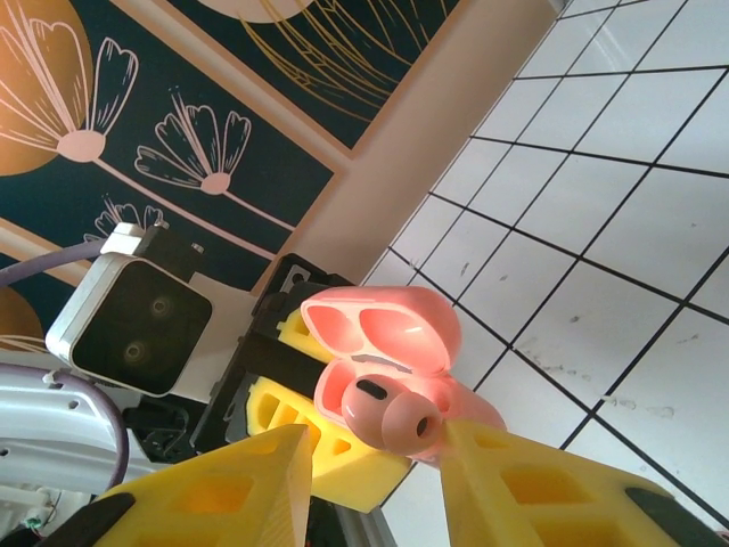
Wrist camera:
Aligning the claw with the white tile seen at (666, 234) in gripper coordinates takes 0.232 meters to the right and 0.051 meters down.
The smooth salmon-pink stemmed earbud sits 0.006 meters from the gripper's fingertips.
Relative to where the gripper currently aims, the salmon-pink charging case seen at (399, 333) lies 0.007 meters to the right and 0.007 meters up.
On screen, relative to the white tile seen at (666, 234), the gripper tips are lower.
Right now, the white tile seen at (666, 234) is 0.350 meters from the gripper tips.
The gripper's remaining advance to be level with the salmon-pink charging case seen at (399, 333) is 0.030 meters.
